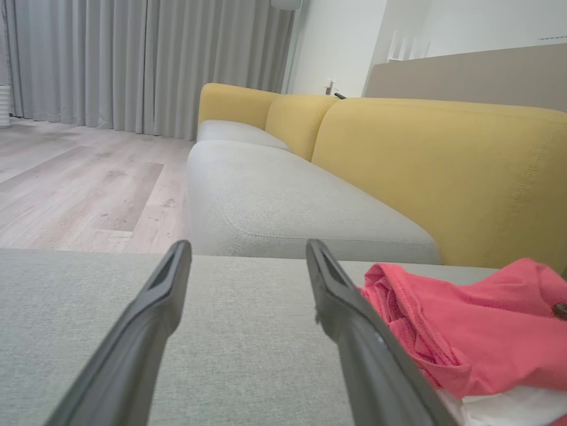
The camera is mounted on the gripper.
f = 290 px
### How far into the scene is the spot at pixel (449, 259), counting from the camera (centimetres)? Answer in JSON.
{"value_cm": 76.7}

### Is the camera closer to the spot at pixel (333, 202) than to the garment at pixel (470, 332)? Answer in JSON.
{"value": false}

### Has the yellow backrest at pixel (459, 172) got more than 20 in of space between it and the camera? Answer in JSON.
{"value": true}

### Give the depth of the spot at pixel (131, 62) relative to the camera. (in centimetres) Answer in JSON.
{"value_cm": 293.8}

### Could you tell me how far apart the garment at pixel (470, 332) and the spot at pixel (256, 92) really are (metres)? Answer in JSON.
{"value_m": 2.751}

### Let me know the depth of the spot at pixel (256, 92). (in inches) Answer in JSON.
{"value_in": 105.4}

